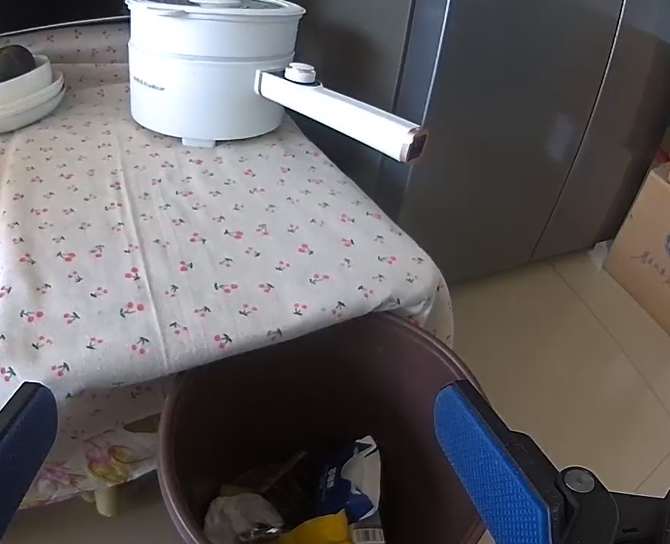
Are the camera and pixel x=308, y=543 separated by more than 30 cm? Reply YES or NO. YES
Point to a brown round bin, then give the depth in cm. x=400, y=379, 43.0 cm
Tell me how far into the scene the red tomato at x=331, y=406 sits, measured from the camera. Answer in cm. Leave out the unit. no red tomato in view
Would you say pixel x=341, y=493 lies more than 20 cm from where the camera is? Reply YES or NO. YES
